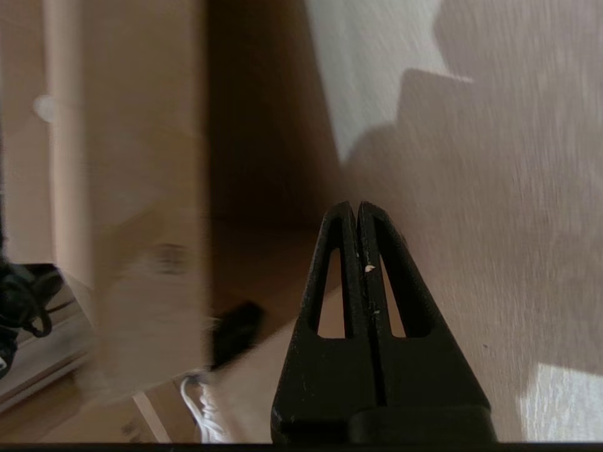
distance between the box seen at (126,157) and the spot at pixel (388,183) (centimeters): 12.2
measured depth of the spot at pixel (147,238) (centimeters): 13.1
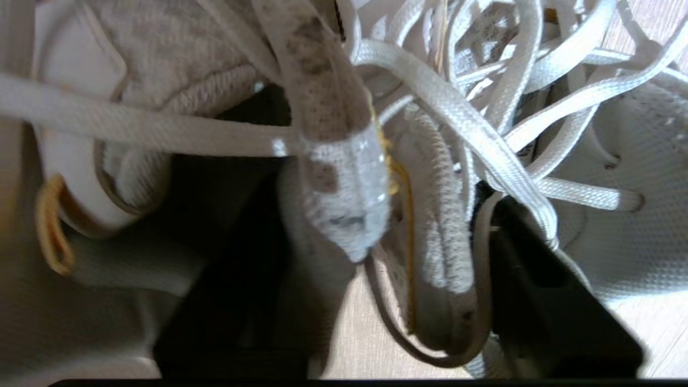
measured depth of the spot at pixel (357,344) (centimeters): 26.5
